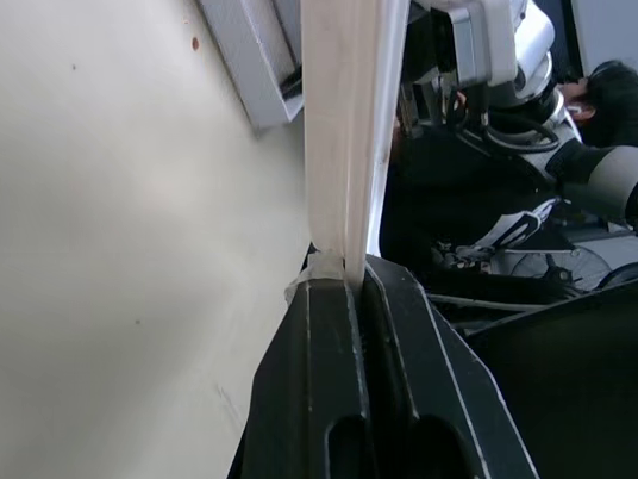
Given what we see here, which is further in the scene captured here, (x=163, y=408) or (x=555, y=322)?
(x=555, y=322)

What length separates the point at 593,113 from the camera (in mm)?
943

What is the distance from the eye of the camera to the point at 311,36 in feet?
0.226

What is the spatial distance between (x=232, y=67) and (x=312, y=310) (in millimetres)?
173

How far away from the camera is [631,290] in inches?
11.23

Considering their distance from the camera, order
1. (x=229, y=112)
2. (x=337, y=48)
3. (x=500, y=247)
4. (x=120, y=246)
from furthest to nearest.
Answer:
(x=500, y=247) → (x=229, y=112) → (x=120, y=246) → (x=337, y=48)

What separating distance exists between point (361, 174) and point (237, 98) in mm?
154

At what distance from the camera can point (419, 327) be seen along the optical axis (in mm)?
68

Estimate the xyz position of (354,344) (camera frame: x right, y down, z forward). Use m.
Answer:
(0.005, 0.015, 0.066)

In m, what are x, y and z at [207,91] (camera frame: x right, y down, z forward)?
(-0.047, -0.062, 0.192)

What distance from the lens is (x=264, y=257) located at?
21.6 centimetres

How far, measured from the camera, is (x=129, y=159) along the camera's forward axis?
149mm

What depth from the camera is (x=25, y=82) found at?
11.9 centimetres

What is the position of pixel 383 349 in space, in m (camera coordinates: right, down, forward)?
(0.009, 0.015, 0.066)

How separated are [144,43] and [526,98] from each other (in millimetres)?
326

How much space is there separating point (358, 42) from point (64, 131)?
0.101 m

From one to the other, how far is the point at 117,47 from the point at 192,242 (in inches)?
2.79

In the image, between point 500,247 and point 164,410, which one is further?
point 500,247

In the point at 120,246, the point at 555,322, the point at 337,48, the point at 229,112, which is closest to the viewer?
the point at 337,48

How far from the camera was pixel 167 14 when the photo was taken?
173 mm

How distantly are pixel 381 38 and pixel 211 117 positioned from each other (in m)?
0.141

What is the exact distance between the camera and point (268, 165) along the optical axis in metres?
0.228

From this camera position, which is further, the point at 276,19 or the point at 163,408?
the point at 276,19
